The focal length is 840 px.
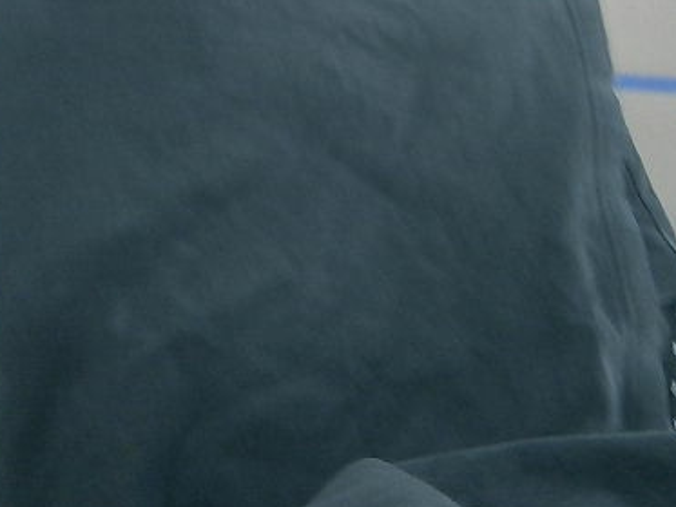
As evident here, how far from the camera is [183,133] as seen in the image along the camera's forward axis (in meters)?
0.384

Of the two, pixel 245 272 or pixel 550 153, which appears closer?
pixel 245 272

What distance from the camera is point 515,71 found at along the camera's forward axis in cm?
46.3

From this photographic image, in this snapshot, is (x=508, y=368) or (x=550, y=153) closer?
(x=508, y=368)

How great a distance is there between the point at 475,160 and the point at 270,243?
123mm

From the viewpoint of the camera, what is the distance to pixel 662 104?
1.670ft

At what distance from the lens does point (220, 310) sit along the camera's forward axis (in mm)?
366

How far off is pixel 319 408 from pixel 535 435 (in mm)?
109

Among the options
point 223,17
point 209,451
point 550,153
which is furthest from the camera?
point 550,153

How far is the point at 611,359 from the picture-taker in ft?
1.423

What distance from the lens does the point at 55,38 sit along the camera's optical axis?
0.376m

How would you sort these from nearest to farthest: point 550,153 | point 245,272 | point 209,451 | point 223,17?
point 209,451 → point 245,272 → point 223,17 → point 550,153

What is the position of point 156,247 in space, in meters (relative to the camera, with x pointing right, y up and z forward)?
(-0.078, 0.003, 0.364)

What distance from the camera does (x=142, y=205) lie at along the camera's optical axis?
0.366 meters

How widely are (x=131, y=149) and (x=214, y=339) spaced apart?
93 mm

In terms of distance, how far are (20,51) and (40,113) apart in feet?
0.101

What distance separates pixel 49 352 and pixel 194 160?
10.5cm

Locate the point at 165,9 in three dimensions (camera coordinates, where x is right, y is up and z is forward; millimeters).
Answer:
(-83, 118, 398)

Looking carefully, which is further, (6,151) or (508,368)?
(508,368)

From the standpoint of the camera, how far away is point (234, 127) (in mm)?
393

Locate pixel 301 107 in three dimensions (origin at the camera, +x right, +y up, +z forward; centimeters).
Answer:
(-1.8, 7.2, 41.0)

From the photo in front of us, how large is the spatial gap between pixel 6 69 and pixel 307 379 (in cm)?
19.0

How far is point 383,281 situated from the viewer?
0.402 meters
